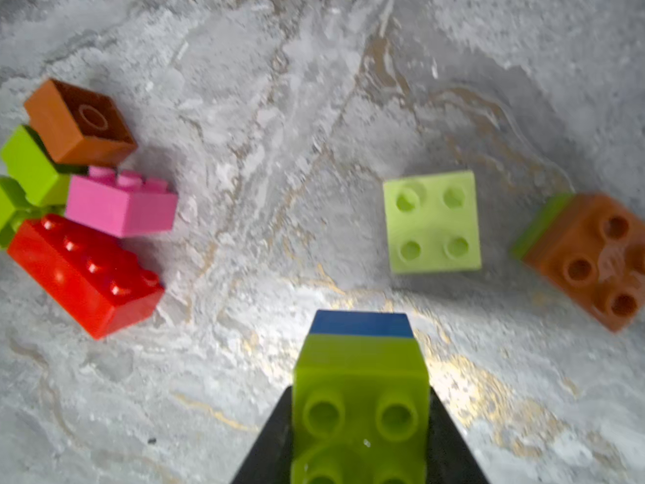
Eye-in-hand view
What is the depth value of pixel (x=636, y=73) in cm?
Approx. 11.7 cm.

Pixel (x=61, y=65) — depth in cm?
Approx. 19.8 cm.

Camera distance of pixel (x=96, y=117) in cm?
Approx. 18.0 cm.

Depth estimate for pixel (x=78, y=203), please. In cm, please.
Approx. 16.3 cm.

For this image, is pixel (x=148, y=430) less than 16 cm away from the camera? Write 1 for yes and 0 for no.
0

